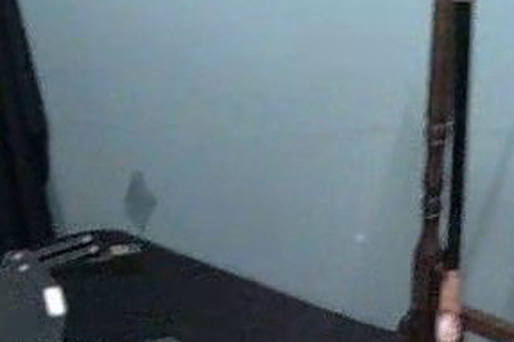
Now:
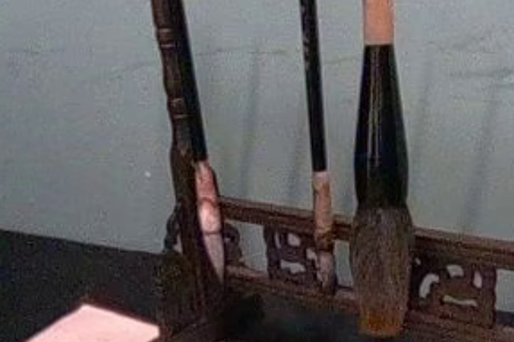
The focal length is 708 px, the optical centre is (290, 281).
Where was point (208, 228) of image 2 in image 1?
[445, 339]
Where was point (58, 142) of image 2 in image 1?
[272, 189]
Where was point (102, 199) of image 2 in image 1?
[307, 253]
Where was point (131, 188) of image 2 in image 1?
[340, 249]
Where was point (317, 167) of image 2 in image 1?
out of view
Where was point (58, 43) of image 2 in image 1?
[291, 94]
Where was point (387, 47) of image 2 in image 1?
out of view
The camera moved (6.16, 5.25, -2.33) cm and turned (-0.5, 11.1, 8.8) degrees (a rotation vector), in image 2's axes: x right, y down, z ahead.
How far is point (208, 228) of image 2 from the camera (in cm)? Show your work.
In image 1: (445, 339)
Lens distortion: small
Corrected for the turn = (445, 339) rotated by (0.5, -11.1, -8.8) degrees = (312, 318)
Shift in x = 312 - 208 = 104 px
Pixels from centre = 312 - 290 = 22 px
Depth = (focal length * move right - pixels from centre * move ahead) / shift = (708 * 6.16 - 22 * (-2.33)) / 104 = (4361.28 - (-51.26)) / 104 = 4412.54 / 104 = 42.4 cm
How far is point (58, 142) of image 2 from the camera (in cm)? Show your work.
In image 1: (272, 189)
Lens distortion: small
Corrected for the turn = (272, 189) rotated by (0.5, -11.1, -8.8) degrees = (118, 195)
Shift in x = 118 - 58 = 60 px
Pixels from centre = 118 - 290 = -172 px
Depth = (focal length * move right - pixels from centre * move ahead) / shift = (708 * 6.16 - (-172) * (-2.33)) / 60 = (4361.28 - 400.76) / 60 = 3960.52 / 60 = 66.0 cm
